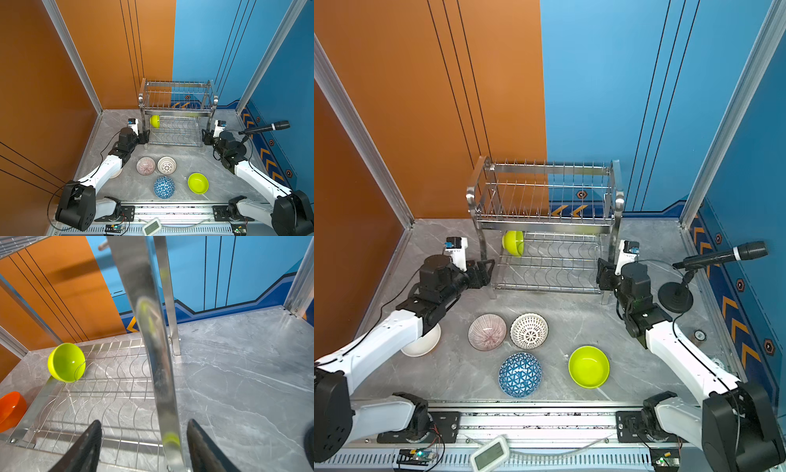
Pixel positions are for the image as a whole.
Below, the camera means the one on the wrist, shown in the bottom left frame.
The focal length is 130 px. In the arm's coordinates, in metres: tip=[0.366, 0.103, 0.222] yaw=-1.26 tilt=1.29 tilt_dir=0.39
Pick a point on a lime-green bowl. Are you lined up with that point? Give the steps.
Lime-green bowl: at (66, 362)
Where the gripper would land, going straight down: (177, 471)
Error right in the picture ≈ -0.297 m
Error up in the picture ≈ 0.247 m
Picture right, in the arm's axes = (cos(yaw), sin(yaw)) = (cos(-1.26), sin(-1.26)) = (0.306, -0.952)
Picture up, in the arm's axes = (-sin(yaw), cos(yaw)) = (0.952, 0.306)
Move = error right · picture right + error up · picture up = -0.297 · (0.306, -0.952) + 0.247 · (0.952, 0.306) = (0.144, 0.358) m
New position = tip + move = (0.366, 0.103) + (0.144, 0.358) = (0.510, 0.461) m
Distance to move = √(0.144² + 0.358²) = 0.386 m
Lined up (within 0.02 m)? 0.386 ≥ 0.02, so no
